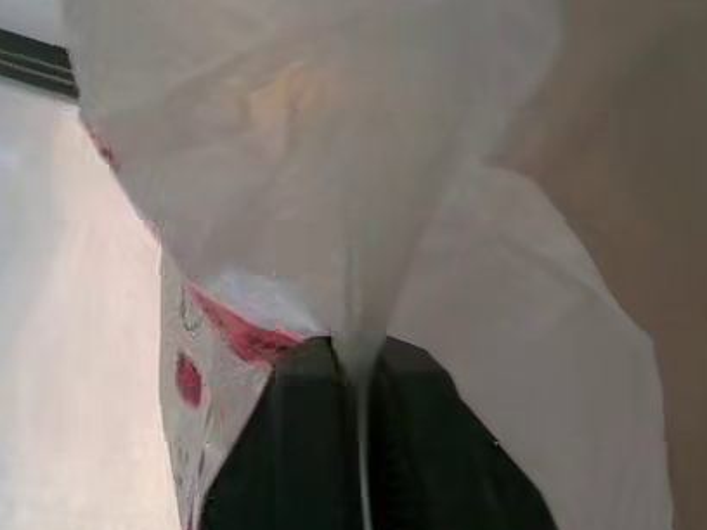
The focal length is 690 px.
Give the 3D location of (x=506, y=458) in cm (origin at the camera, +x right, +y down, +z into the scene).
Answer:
(1.6, 2.1, 7.5)

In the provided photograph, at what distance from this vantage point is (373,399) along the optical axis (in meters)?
0.081

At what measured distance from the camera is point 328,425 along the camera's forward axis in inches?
2.88

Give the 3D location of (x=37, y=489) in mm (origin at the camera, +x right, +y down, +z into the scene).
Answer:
(-347, 247, 699)

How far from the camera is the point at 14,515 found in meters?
0.693

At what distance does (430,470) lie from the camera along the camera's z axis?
0.226ft

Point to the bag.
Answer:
[311,96]

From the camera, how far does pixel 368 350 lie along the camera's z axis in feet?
0.290

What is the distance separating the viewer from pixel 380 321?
3.78 inches

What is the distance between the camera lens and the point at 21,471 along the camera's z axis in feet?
2.287

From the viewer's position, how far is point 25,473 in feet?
2.289
